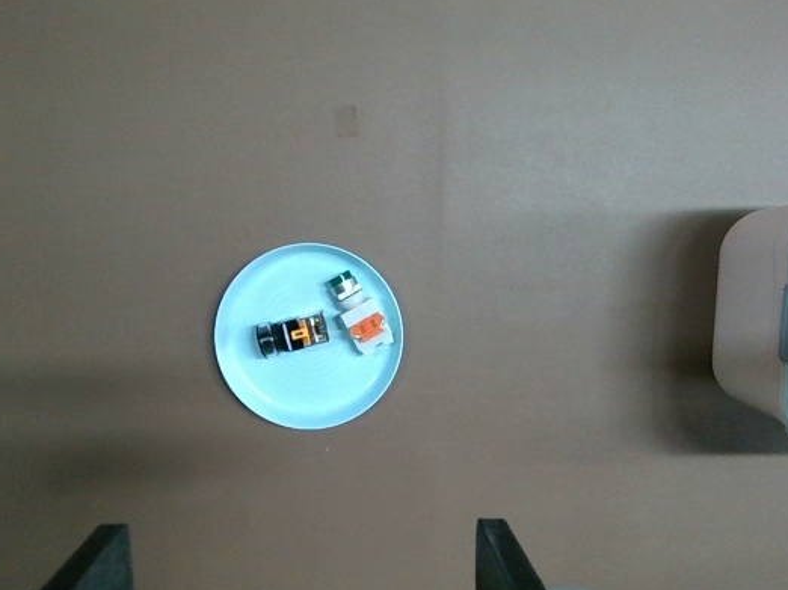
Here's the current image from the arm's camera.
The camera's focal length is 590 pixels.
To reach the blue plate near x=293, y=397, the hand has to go left.
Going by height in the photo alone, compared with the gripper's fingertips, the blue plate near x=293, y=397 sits higher.
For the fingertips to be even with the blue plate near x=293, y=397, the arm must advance 42 cm.
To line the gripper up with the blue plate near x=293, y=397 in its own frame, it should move 4 cm left and 6 cm down.
